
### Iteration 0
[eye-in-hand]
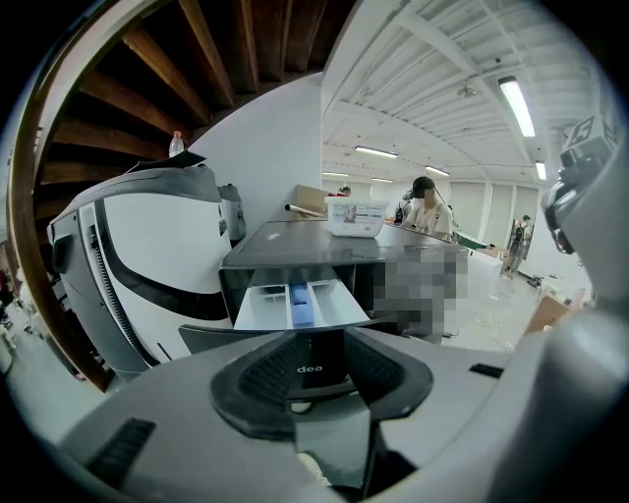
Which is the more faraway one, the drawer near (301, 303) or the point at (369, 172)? The point at (369, 172).
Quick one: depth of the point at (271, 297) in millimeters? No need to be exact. 214 mm.

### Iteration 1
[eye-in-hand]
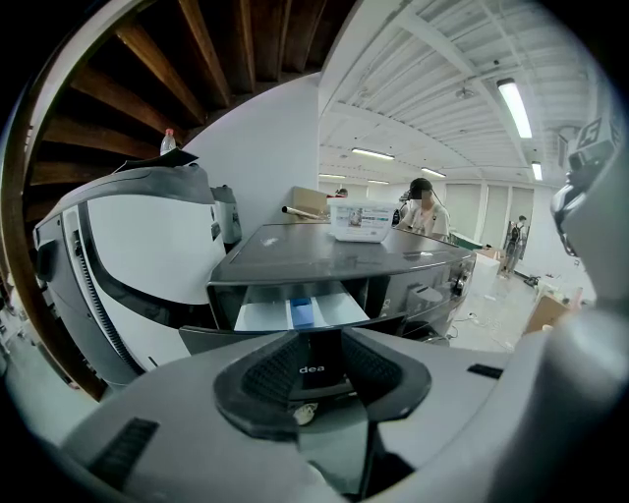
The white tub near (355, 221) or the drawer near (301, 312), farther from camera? The white tub.
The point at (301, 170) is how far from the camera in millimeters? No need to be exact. 1406 mm.
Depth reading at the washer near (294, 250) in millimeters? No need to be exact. 277 mm.
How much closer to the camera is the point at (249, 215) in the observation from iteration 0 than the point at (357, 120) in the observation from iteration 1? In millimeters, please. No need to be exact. 637 mm.
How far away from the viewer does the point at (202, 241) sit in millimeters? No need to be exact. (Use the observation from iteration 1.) 365 mm.
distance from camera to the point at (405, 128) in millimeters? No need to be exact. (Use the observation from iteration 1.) 2034 mm.
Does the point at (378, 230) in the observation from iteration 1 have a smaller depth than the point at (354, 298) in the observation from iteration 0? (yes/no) No.
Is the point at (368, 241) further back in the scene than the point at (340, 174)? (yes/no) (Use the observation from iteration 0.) No.
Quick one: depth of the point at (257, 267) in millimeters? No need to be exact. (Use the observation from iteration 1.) 195 mm.
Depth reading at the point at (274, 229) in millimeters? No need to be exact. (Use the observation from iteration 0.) 471 mm.
